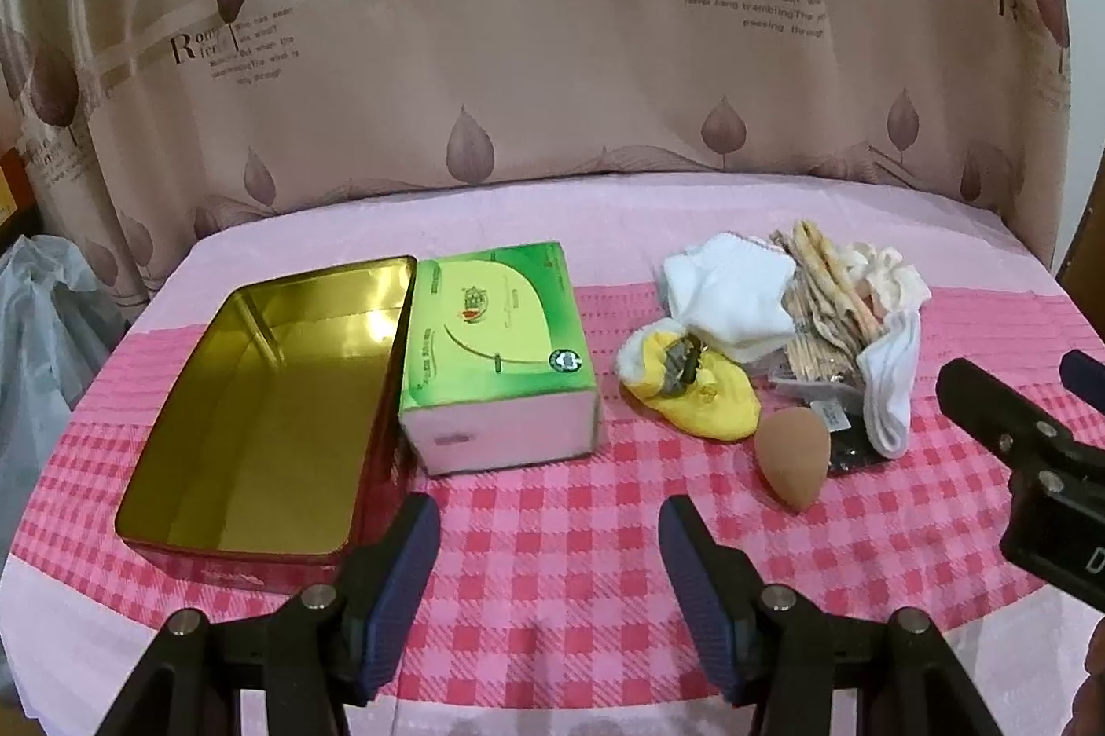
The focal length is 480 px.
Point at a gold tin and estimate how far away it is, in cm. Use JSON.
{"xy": [273, 459], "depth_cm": 27.9}
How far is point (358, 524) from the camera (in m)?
0.191
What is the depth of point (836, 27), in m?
0.343
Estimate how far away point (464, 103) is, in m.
0.441
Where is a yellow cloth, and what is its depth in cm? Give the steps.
Pixel: (719, 406)
Edges: (678, 428), (715, 351)
Size in pixels = sqrt((715 - 678)^2 + (428 - 351)^2) = 85 px
Physical size ≈ 5.0 cm
Depth = focal length * physical size / size in pixels = 480 * 5.0 / 85 = 28.2 cm
